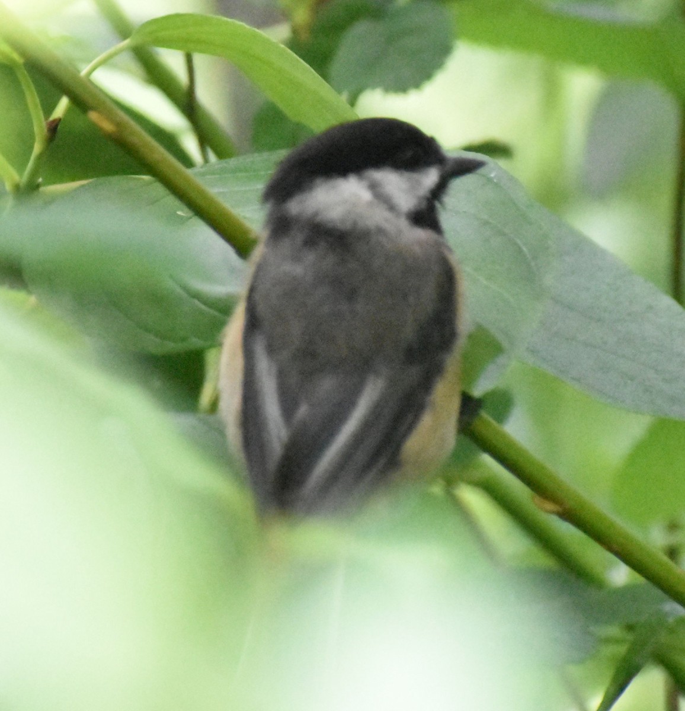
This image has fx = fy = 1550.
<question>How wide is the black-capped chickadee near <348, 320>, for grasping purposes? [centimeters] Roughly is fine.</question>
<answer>Close to 5 cm.</answer>
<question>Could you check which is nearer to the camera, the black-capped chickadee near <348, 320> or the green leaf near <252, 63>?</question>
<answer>The green leaf is closest.</answer>
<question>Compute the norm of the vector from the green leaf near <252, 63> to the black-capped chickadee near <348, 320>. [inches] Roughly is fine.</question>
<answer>About 3 in apart.</answer>
